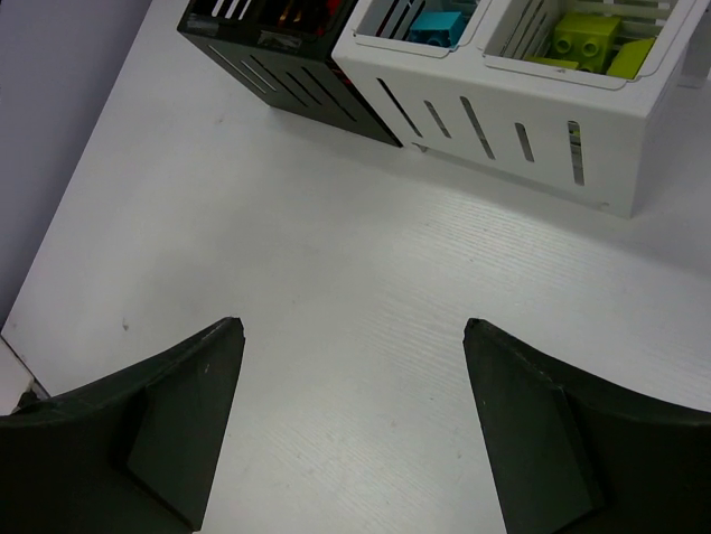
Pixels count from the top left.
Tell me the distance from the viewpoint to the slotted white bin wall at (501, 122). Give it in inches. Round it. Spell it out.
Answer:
Ten inches
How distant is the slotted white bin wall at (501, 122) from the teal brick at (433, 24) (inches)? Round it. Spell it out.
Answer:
Four inches
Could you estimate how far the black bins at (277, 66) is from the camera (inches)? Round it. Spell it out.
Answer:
Fourteen inches
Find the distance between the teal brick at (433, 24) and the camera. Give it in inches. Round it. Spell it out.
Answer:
Twelve inches
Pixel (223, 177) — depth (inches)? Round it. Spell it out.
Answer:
Twenty inches
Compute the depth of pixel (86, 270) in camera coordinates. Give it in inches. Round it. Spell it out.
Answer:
Twenty-four inches
